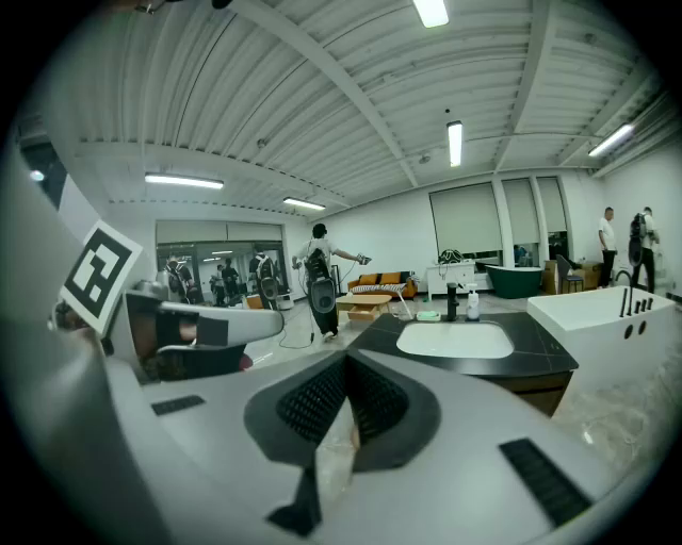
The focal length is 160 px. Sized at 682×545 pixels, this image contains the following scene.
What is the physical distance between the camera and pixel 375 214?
434.4 centimetres

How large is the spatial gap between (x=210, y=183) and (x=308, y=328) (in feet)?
9.530

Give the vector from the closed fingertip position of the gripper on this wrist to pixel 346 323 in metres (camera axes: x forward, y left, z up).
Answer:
(2.722, -0.036, -0.856)

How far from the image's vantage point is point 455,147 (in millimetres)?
1678

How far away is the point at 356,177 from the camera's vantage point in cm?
320.1

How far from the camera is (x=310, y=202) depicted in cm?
345.7

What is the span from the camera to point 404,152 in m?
2.367

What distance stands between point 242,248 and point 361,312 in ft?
12.380

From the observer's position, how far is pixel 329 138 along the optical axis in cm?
192.4

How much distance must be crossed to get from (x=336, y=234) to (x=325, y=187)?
5.742 ft

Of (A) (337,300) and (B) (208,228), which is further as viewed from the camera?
(B) (208,228)

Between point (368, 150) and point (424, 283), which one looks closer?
point (368, 150)

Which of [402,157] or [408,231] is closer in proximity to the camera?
[402,157]

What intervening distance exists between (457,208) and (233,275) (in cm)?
592.7

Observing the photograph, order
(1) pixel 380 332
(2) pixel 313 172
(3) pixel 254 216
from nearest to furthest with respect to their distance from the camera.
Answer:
(1) pixel 380 332 → (2) pixel 313 172 → (3) pixel 254 216

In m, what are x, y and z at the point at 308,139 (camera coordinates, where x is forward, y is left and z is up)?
(1.882, 0.522, 1.890)

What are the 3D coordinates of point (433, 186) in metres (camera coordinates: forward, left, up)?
(3.449, -2.188, 2.144)

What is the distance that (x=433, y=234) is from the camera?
11.907 feet

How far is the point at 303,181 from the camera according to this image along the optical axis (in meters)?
3.044

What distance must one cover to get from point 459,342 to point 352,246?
4.454 m

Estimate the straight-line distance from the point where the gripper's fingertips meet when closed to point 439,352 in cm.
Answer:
55.0

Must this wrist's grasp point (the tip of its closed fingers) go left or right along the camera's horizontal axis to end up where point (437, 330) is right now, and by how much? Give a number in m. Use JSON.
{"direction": "right", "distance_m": 0.417}

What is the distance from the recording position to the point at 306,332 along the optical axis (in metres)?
2.597

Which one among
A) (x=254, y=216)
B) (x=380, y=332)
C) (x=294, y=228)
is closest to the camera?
(x=380, y=332)

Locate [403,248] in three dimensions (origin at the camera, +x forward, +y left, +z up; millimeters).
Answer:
(4051, -1518, 633)

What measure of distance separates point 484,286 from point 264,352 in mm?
4424

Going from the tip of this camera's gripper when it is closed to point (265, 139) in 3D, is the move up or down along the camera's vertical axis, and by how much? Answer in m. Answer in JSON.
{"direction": "up", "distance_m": 1.871}
